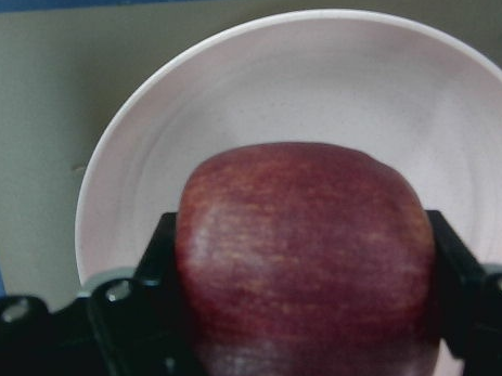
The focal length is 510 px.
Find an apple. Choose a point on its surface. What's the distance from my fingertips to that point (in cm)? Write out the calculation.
Where the fingertips would meet: pixel (300, 238), depth ≈ 15.9 cm
Apple: pixel (306, 253), depth ≈ 11.6 cm
Ahead = object depth - fingertip depth = 11.6 - 15.9 = -4.3 cm
Right of the fingertips ≈ -0.2 cm
Down from the fingertips ≈ -0.7 cm
Distance = √(ahead² + right² + down²) = √((-4.3)² + (-0.2)² + (-0.7)²) = 4.4 cm
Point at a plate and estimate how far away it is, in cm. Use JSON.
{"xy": [381, 85], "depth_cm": 20.1}
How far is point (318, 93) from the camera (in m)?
0.206
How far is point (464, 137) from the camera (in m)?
0.209
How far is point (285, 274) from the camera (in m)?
0.115
